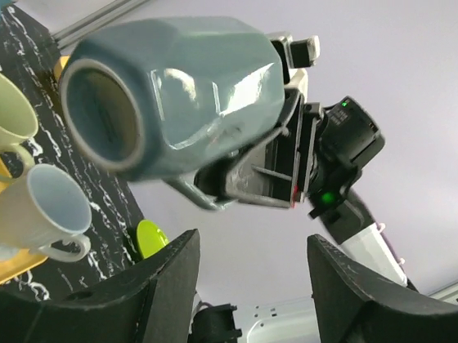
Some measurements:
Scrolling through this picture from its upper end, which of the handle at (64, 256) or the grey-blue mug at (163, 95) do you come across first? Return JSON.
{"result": "the grey-blue mug"}

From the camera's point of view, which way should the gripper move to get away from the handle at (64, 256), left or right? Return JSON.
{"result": "right"}

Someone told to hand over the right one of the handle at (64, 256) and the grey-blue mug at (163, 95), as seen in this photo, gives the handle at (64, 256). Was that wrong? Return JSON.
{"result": "yes"}

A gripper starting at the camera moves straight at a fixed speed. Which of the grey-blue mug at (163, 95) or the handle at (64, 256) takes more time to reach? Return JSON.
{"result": "the handle"}

